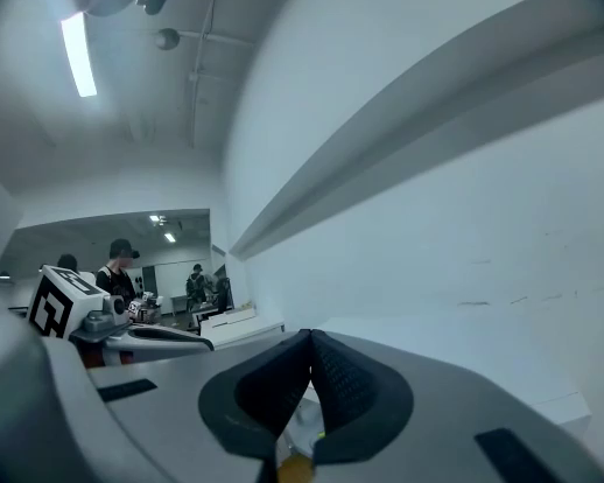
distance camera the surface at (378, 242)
52.5 centimetres
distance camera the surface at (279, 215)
106.9 centimetres
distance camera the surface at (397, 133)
42.0 centimetres
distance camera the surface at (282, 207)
94.1 centimetres
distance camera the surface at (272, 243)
126.4 centimetres
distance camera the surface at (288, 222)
102.4 centimetres
